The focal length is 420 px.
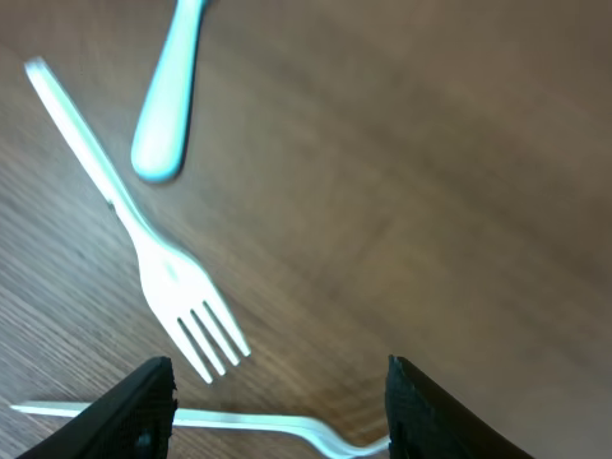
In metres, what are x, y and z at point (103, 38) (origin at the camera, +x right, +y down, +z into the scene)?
(-0.100, -0.094, 0.199)

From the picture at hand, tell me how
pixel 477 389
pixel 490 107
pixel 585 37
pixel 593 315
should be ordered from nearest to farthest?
pixel 477 389 < pixel 593 315 < pixel 490 107 < pixel 585 37

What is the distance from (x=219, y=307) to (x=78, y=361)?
0.060 m

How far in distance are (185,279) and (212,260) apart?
1.5 centimetres

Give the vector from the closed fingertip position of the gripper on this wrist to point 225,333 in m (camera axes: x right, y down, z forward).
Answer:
(-0.028, 0.010, 0.078)

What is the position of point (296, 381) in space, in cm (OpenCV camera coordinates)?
(-0.4, 6.5, 17.6)

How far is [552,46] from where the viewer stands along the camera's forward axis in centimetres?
26.1

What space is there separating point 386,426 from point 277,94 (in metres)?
0.164

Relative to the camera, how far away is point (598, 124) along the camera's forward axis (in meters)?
0.252

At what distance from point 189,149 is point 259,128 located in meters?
0.036

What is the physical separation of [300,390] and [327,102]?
0.462 feet

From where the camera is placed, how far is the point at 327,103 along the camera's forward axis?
0.216m

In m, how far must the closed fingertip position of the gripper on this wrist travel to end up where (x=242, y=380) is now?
0.084

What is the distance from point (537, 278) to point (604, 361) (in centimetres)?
5.1

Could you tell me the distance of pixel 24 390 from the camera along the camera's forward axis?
15.3 centimetres

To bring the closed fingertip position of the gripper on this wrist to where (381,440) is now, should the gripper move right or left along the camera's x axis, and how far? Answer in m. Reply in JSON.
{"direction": "right", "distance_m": 0.039}

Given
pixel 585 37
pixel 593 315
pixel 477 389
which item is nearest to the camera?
pixel 477 389

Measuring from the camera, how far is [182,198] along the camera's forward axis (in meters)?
0.186

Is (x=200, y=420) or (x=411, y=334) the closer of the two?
(x=200, y=420)

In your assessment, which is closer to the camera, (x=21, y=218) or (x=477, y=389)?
(x=21, y=218)

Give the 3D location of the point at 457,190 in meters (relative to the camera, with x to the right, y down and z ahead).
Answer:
(0.078, -0.020, 0.219)

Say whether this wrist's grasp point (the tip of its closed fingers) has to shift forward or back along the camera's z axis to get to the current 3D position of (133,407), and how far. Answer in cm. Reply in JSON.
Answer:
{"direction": "back", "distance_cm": 2.5}

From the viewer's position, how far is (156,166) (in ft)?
0.606

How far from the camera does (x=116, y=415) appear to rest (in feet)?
0.211

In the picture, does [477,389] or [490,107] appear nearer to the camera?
[477,389]

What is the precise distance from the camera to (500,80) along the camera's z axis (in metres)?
0.245

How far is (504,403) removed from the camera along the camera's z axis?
0.637 feet
